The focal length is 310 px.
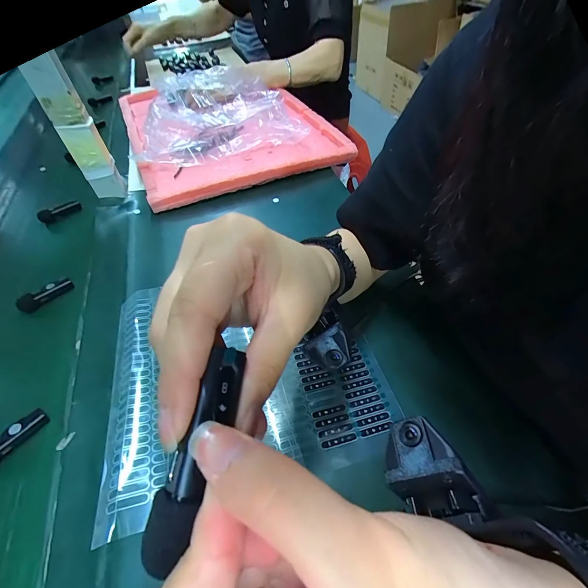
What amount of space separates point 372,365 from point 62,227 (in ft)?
1.789

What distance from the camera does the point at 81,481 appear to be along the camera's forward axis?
0.264m

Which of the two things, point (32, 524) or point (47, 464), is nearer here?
point (32, 524)

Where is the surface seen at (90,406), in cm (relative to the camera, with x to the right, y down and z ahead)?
(-19.7, 10.9, 30.3)

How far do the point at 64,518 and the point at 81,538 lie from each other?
0.025 metres

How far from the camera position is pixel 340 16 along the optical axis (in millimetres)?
759

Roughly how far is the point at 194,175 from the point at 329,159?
9.57 inches

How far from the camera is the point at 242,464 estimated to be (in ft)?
0.254

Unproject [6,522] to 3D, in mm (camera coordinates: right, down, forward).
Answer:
(-241, 192, 262)

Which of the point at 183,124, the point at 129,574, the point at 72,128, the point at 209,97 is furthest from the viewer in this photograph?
the point at 209,97

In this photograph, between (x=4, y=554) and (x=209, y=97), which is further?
(x=209, y=97)

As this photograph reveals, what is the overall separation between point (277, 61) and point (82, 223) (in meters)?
0.601

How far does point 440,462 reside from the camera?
0.421 ft

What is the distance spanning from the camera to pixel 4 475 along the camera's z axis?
11.11 inches

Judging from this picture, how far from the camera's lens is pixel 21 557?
242 millimetres

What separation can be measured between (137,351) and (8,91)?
1.307 feet

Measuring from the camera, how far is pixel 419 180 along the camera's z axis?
244 millimetres

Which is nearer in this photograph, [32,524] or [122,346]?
[32,524]

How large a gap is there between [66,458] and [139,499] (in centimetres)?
9.1

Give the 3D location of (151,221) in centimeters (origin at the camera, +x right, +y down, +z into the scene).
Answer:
(-23.1, -11.8, 50.5)

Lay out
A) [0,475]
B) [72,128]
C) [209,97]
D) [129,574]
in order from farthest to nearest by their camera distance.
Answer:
[209,97] → [72,128] → [0,475] → [129,574]

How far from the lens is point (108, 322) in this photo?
37.0 centimetres

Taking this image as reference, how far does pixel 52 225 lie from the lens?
52.0cm
